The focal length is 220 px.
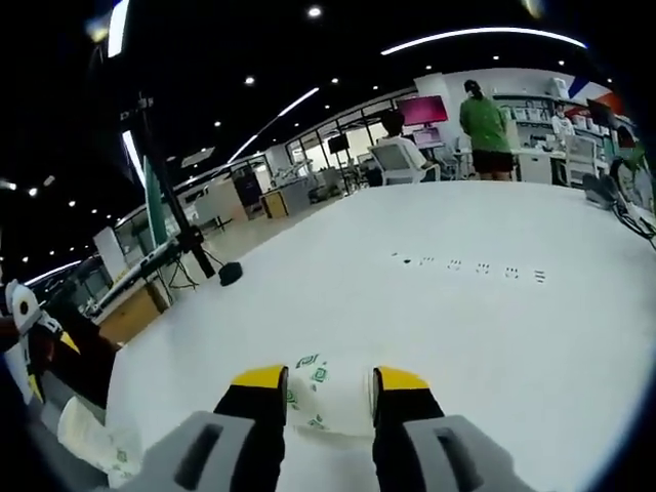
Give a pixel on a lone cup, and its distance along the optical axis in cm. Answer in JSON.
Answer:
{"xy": [328, 403], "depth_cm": 9.6}

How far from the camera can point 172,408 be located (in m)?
0.17

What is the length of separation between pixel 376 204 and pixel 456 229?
35.1 centimetres

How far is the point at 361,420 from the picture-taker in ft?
0.28

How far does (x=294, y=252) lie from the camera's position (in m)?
0.51

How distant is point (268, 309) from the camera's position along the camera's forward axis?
326mm

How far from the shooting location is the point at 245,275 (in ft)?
1.60

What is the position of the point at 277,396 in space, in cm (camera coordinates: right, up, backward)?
(-2.2, -5.6, -7.7)

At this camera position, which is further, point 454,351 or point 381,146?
point 381,146

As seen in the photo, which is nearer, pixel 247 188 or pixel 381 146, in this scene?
pixel 381 146

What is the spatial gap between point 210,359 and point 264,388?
231mm

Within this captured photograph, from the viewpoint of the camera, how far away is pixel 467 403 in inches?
4.44

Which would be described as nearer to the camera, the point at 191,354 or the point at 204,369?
the point at 204,369

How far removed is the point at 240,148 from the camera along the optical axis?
16.124 ft

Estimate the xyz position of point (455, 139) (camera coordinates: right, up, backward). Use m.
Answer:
(2.527, 2.499, -3.236)

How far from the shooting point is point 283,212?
4.90 metres

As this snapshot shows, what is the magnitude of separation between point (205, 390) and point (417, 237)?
1.370ft

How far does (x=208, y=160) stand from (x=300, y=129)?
2705 millimetres
